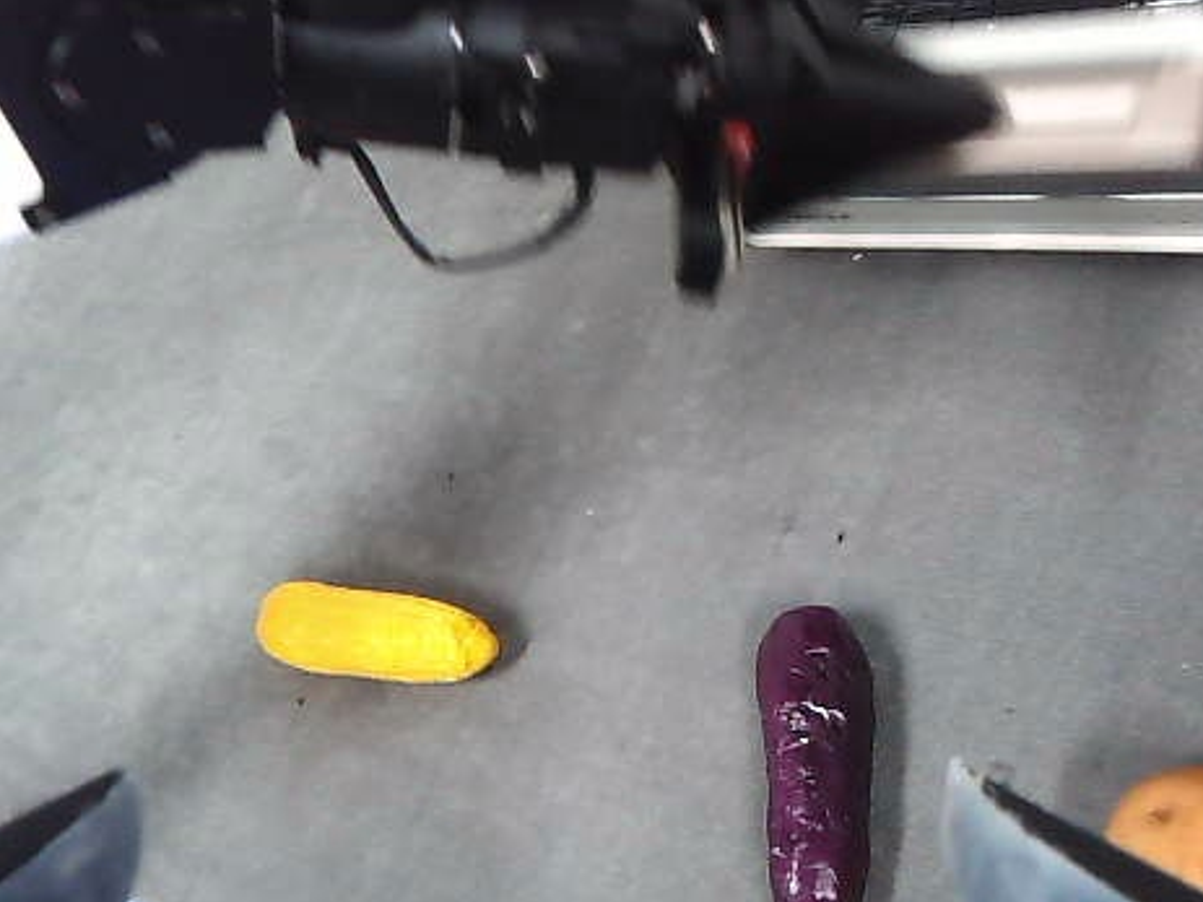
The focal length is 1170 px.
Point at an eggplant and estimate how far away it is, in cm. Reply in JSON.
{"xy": [811, 661], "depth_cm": 43.8}
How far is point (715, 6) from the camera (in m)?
0.299
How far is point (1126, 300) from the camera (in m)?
0.493
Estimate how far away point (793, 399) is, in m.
0.544
